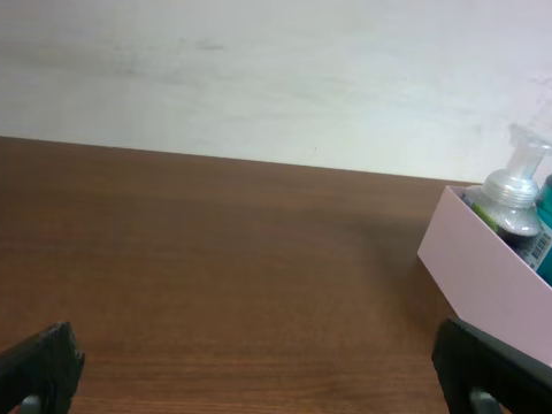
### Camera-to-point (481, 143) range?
653 mm.

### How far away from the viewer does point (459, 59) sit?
580 mm.

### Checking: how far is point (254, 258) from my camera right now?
402 mm.

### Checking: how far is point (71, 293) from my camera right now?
319 mm.

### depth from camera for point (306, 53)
557 mm.

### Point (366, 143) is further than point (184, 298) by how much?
301 mm.

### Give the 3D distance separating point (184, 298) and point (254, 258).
94 mm.

